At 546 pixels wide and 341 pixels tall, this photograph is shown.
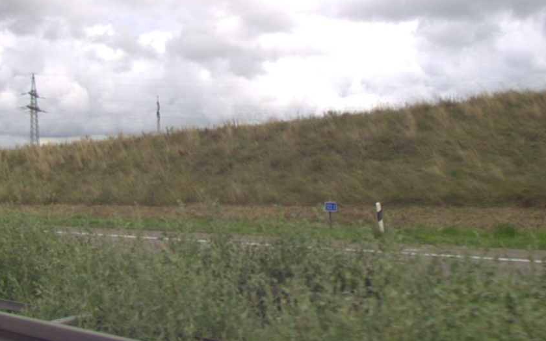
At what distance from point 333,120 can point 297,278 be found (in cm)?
2206

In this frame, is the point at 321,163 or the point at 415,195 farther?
the point at 321,163

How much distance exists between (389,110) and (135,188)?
44.2 feet

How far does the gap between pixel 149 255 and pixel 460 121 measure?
2321 centimetres

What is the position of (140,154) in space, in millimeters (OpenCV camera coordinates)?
(-7820, -910, 37455)

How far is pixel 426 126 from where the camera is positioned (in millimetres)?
27957

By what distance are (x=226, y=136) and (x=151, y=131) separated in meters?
7.23

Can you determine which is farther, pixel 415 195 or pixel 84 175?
pixel 84 175

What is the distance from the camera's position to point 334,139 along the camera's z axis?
30.2 m

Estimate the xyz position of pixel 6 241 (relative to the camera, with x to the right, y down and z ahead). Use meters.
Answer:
(-2.75, 0.71, 6.45)

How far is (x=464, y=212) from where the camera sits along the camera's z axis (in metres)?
22.3

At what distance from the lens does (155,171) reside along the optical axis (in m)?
34.5

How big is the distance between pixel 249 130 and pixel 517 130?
14.2 m

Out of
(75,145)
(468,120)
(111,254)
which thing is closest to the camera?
(111,254)

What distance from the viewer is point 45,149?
46373 millimetres

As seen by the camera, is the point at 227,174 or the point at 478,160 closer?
the point at 478,160

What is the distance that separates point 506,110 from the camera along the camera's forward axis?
87.4 feet

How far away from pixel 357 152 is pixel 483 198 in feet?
22.4

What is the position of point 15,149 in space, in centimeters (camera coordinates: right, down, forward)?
(-2027, -167, 4940)

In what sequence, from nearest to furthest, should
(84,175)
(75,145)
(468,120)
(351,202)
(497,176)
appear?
1. (497,176)
2. (351,202)
3. (468,120)
4. (84,175)
5. (75,145)

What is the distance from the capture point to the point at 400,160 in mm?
26530

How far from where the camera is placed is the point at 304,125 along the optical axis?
108 ft

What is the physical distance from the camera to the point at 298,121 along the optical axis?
34179 millimetres
